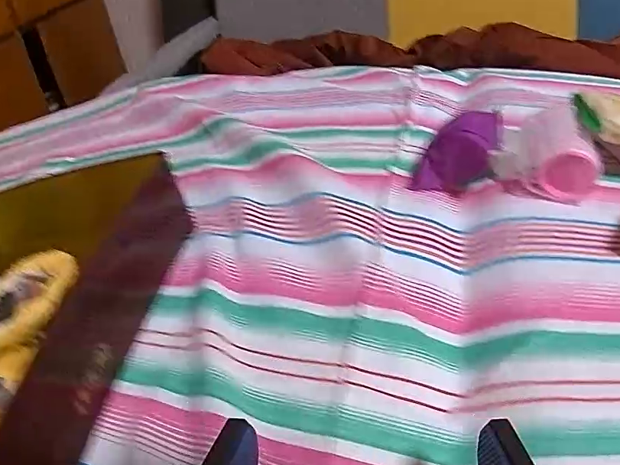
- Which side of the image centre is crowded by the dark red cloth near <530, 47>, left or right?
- Right
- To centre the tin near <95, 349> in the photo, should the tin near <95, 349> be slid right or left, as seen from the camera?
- Right
